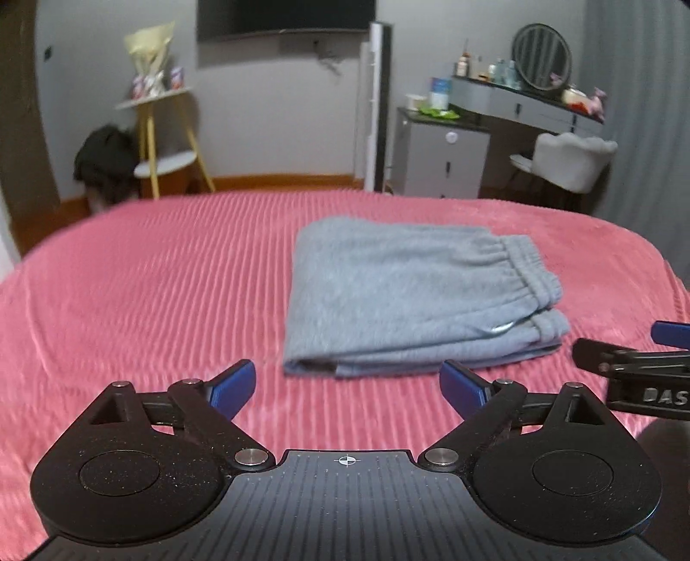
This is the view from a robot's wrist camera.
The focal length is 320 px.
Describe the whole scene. A folded pair of grey pants lies on a bed with a pink ribbed cover, and a black gripper is in the foreground. Behind the bed are a dark screen on the wall, a small table with a bouquet, and a vanity with a mirror and a pale chair. A grey curtain hangs on the right.
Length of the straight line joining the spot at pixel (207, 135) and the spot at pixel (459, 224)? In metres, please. 1.75 metres
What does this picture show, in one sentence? It shows a bedroom seen from a gripper's camera, with folded grey pants lying on a pink bed.
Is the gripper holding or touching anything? No, the gripper is not holding anything.
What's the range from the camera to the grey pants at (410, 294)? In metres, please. 0.36 metres
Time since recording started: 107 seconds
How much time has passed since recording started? 107 seconds
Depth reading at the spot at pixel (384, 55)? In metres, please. 1.24 metres
